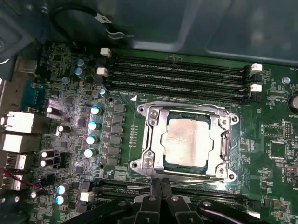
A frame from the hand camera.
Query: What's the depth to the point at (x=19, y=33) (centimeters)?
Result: 13.4 centimeters
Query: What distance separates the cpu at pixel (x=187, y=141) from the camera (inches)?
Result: 6.9 inches
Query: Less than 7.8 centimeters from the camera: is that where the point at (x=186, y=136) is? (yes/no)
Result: No
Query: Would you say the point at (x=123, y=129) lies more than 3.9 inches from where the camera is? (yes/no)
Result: Yes
